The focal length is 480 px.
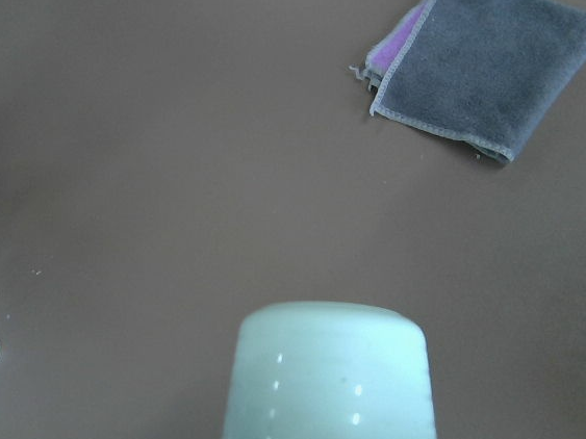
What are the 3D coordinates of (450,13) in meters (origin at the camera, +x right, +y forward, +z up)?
(0.117, 0.361, 0.155)

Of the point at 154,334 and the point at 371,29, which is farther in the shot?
the point at 371,29

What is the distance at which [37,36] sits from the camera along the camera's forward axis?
18.32 inches

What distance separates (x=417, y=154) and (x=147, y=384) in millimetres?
253

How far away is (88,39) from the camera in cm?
44.9

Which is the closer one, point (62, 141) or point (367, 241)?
point (367, 241)

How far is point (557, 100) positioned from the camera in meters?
0.332

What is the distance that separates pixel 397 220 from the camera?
336 millimetres

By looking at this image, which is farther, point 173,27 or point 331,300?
point 173,27

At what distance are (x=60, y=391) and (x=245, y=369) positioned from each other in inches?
11.28

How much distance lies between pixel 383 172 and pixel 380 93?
5.9cm

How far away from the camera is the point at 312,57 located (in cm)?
38.8

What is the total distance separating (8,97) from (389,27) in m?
0.357

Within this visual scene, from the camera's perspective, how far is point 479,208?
325mm

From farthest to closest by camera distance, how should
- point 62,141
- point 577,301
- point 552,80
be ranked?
point 62,141 > point 552,80 > point 577,301

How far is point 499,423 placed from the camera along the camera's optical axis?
0.288 metres

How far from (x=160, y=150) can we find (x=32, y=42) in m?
0.202

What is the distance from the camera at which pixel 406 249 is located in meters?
0.328

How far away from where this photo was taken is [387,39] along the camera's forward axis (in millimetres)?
371

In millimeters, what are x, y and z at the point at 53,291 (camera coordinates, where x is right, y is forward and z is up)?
(-190, 379, -58)

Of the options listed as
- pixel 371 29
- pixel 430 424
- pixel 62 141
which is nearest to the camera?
pixel 430 424

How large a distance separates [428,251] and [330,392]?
0.734 ft

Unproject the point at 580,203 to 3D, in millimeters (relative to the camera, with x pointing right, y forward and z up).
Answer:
(183, 312, 10)
